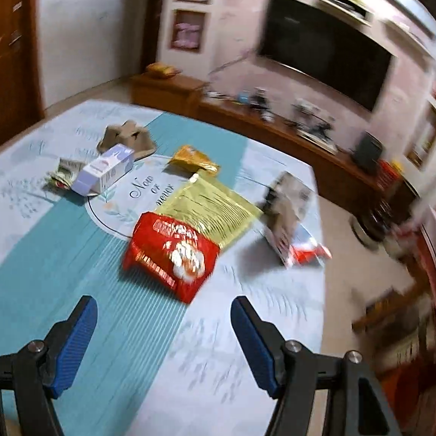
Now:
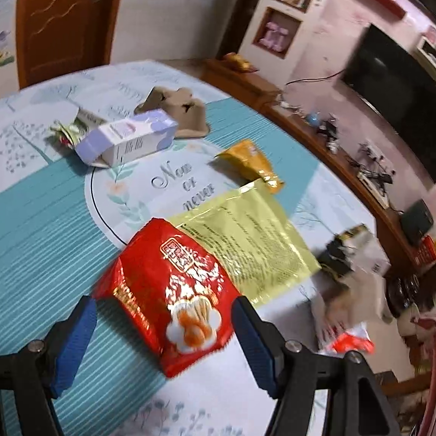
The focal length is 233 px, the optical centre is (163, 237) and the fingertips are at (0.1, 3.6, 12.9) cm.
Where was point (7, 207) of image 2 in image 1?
[36, 241]
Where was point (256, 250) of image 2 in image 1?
[212, 213]
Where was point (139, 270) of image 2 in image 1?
[146, 243]
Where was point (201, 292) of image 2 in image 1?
[186, 244]
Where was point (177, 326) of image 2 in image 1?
[179, 266]
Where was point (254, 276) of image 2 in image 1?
[215, 228]
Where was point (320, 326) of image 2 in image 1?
[277, 248]
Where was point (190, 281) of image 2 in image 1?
[177, 240]
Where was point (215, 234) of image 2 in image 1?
[182, 212]
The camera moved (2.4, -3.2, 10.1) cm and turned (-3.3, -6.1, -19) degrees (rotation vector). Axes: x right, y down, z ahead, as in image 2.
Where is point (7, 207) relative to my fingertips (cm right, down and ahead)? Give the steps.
Same point in image 1: (36, 241)
Lens distortion: too large to triangulate
Estimated depth ≈ 18.2 cm
Right of the camera ≈ -14.8 cm
Down from the camera ≈ -2.9 cm
From the fingertips = (right, down, depth) − fingertips = (-14.8, -2.9, 18.2) − (0.1, 3.6, 12.9) = (-14.9, -6.5, 5.3) cm
Would the fingertips close on that exact spot? no
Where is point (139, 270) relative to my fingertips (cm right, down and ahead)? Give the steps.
Same point in image 1: (146, 243)
Lens distortion: small
Corrected for the turn = (146, 243) rotated by (3.3, 6.1, 19) degrees = (172, 228)
Disparity in y = 228 − 270 = -42 px
Pixels from centre = 228 − 237 = -9 px
Depth = (focal length × move down − pixels from centre × move ahead) / disparity = (233 × (-3.2) − (-9) × 10.1) / (-42) = (-745.6 − (-90.9)) / (-42) = -654.7 / (-42) = 15.6 cm
Right of the camera = (x − centre x) × depth / focal length = (139 − 163) × 15.6 / 233 = -1.6 cm
Down from the camera = (y − centre y) × depth / focal length = (270 − 237) × 15.6 / 233 = 2.2 cm
From the fingertips = (right, down, depth) − fingertips = (-1.6, 2.2, 15.6) − (0.1, 3.6, 12.9) = (-1.7, -1.4, 2.7) cm
Would the fingertips close on that exact spot? no
